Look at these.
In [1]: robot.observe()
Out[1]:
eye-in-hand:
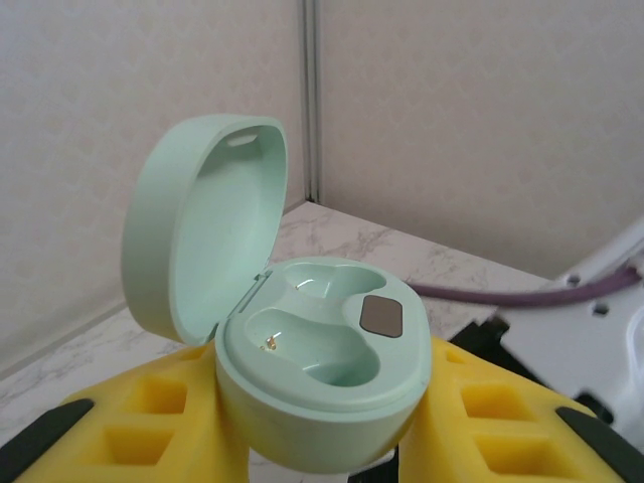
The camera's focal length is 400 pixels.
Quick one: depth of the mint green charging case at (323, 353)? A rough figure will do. Roughly 8 centimeters.
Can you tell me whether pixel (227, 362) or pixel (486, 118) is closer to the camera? Pixel (227, 362).
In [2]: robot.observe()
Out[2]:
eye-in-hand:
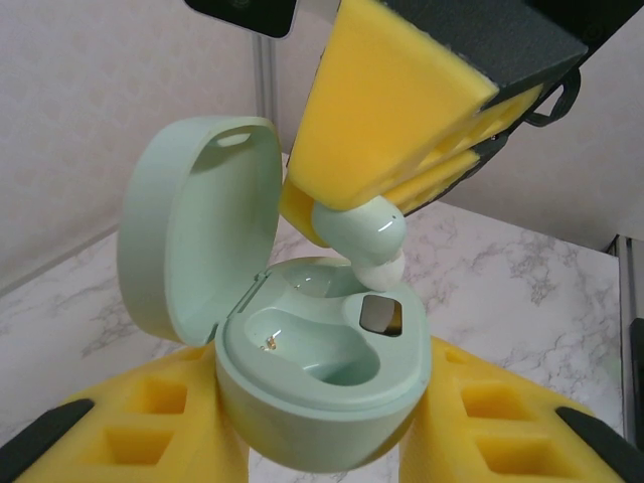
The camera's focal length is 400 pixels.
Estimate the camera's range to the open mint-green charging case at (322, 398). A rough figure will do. Roughly 6 centimeters.
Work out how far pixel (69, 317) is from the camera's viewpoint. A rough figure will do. Roughly 49 centimeters.
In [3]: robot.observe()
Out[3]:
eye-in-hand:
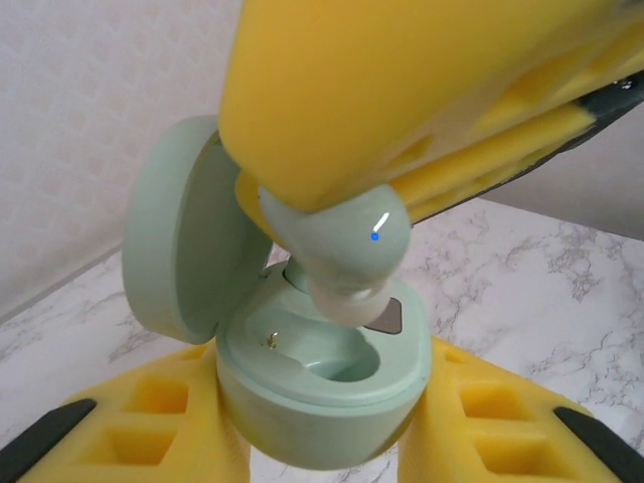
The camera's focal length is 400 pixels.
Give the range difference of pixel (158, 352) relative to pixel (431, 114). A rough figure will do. Roughly 42 centimeters.
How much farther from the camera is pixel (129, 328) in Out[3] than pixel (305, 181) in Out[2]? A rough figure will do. 41 centimeters.
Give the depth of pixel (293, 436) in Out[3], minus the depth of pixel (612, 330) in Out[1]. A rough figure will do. -9 centimeters.
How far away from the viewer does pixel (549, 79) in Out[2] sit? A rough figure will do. Roughly 9 centimeters.
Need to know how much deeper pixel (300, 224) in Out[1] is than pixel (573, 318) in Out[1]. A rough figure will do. Roughly 72 centimeters.
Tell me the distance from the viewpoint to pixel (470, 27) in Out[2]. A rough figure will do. Roughly 8 centimeters.
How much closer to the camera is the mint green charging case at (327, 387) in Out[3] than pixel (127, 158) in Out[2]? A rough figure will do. 58 centimeters.
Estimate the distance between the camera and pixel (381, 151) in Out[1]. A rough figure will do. Roughly 88 centimeters.
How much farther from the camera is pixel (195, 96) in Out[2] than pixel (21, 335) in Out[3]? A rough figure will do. 24 centimeters.
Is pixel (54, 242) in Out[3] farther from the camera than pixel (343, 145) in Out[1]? No.
